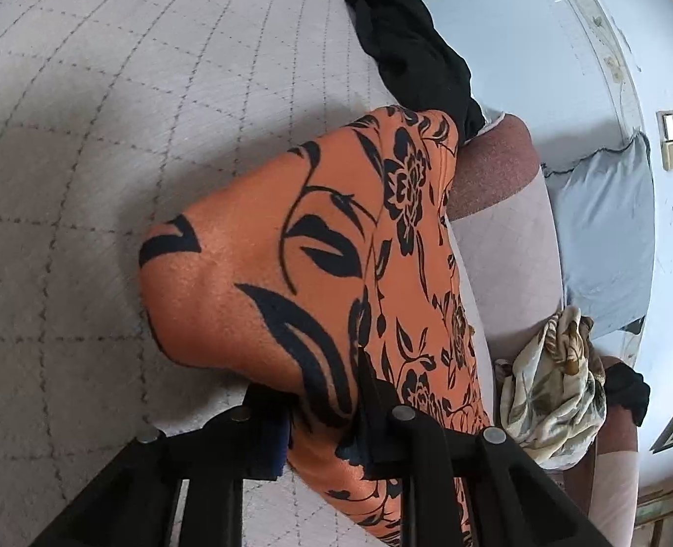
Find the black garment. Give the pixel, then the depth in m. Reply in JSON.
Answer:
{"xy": [412, 47], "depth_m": 0.277}

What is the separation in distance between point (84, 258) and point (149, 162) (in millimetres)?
42

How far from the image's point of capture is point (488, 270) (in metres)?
0.50

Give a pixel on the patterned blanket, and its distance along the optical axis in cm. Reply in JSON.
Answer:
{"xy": [555, 383], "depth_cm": 50.2}

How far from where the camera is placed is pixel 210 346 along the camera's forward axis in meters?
0.07

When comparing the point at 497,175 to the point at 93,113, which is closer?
the point at 93,113

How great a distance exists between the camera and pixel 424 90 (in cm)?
30.2

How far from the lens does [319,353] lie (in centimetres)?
8.3

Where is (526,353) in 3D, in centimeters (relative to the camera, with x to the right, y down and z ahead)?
(40.4, 16.5, 53.4)

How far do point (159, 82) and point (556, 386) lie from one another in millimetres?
763

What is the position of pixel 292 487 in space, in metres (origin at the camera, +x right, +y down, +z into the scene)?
(-0.019, 0.100, 0.115)

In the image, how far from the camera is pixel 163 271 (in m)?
0.06

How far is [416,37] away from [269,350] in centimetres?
39.3

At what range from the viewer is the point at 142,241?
82mm

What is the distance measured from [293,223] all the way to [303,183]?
0.73 inches

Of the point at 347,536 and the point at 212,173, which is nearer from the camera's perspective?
the point at 212,173

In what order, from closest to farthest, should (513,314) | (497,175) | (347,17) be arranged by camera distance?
(347,17)
(497,175)
(513,314)

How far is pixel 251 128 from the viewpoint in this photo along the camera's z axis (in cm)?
13.1

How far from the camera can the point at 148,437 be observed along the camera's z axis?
0.189 ft
